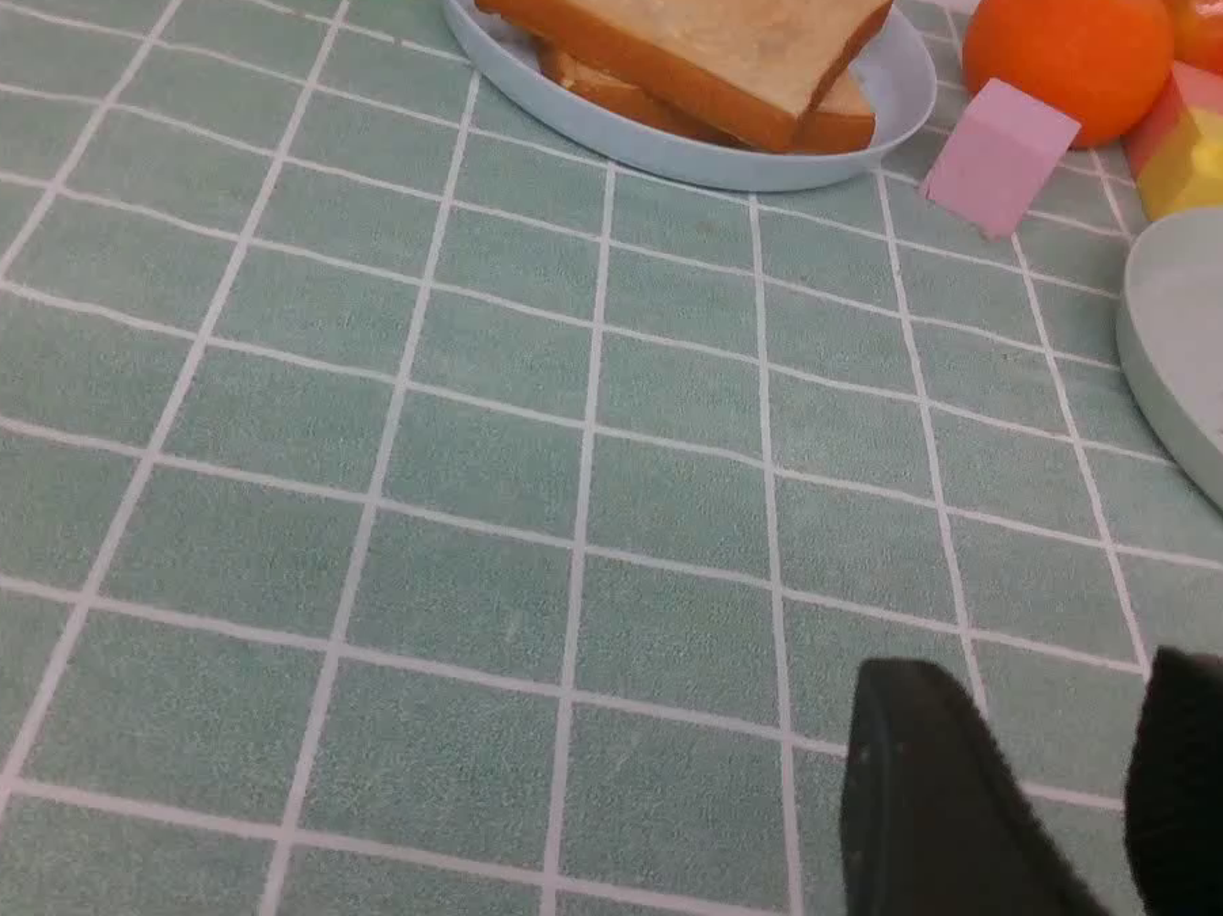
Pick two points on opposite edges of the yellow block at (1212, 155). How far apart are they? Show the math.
Physical size ≈ 3.5 cm
Endpoints: (1208, 111), (1217, 204)
Apparent size = √((1217 − 1208)² + (204 − 111)²) = 93 px
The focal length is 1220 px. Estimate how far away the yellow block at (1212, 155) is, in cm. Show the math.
Depth = focal length × physical size ÷ apparent size = 1220 × 3.5 ÷ 93 = 45.9 cm
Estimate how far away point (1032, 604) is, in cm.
30.0
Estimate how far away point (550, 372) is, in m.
0.31
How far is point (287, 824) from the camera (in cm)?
21.2
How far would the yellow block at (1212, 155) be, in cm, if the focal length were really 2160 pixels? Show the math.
Depth = focal length × physical size ÷ apparent size = 2160 × 3.5 ÷ 93 = 81.3 cm
